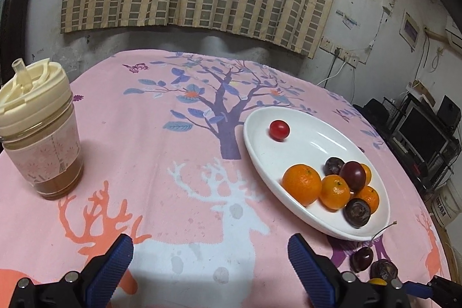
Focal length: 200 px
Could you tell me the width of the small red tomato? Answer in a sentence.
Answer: A grasp on the small red tomato requires a jaw opening of about 31 mm.
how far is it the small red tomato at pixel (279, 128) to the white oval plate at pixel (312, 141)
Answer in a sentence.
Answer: The small red tomato at pixel (279, 128) and the white oval plate at pixel (312, 141) are 84 mm apart.
